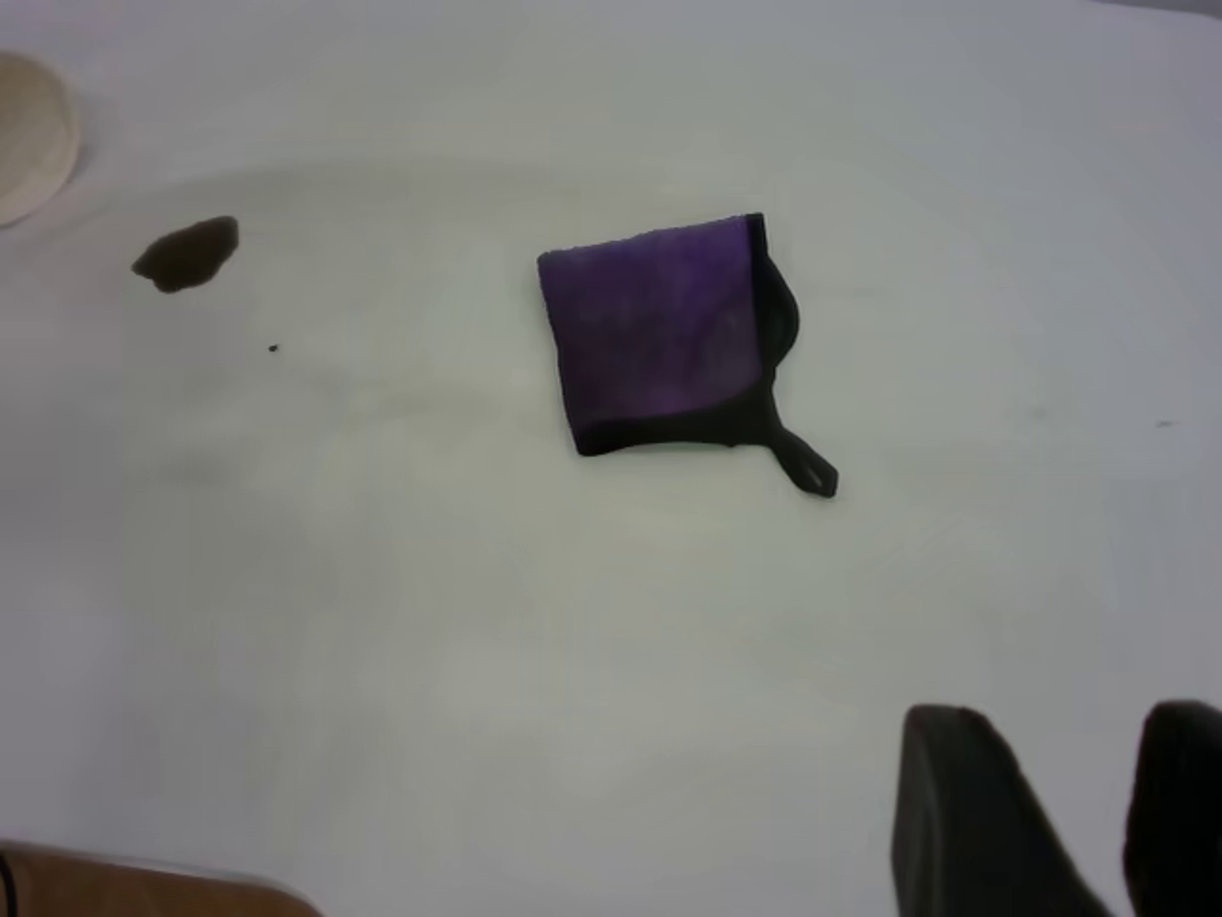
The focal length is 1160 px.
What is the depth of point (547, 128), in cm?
64.5
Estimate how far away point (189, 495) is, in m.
0.531
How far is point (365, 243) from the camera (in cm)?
60.3
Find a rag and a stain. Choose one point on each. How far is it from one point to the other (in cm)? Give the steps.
Rag: pixel (659, 335), depth ~ 56.5 cm
Stain: pixel (184, 251), depth ~ 59.9 cm
Difference in the image plane ~ 24.6 cm
Depth difference = 59.9 - 56.5 = 3.4 cm
Straight-line distance = sqrt(difference in the image plane**2 + depth difference**2) = sqrt(24.6**2 + 3.4**2) = 24.8 cm
